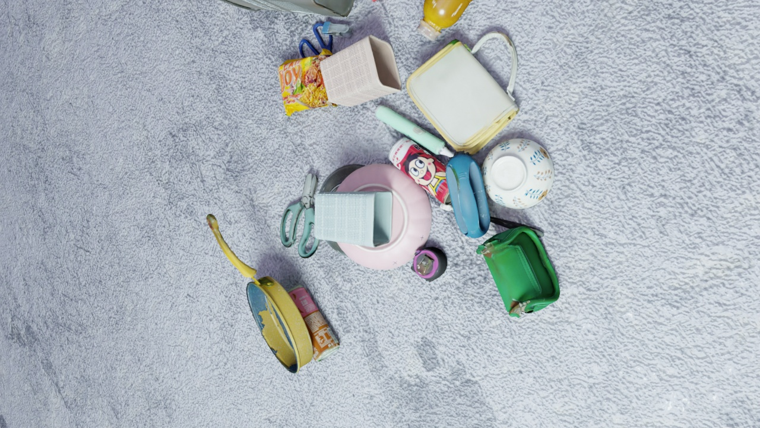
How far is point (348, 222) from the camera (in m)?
0.87
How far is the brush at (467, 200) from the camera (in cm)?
85.0
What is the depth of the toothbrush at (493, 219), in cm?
90.0
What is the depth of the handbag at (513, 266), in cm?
83.1
